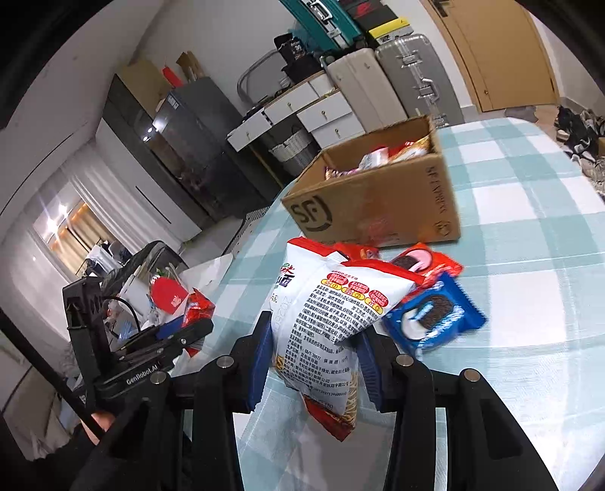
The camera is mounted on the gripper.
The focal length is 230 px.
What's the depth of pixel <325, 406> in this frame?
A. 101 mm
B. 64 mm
A
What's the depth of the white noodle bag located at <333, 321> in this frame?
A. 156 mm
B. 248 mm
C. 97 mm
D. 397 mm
C
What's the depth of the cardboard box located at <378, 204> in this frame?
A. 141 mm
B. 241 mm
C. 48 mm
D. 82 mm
B
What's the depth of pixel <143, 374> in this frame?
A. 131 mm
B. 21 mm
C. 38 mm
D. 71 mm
A
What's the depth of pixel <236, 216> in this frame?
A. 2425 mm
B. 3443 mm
A
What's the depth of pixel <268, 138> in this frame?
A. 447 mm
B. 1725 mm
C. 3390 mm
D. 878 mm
B
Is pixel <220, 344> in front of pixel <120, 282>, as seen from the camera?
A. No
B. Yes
B
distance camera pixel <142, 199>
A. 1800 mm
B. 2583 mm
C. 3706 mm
B
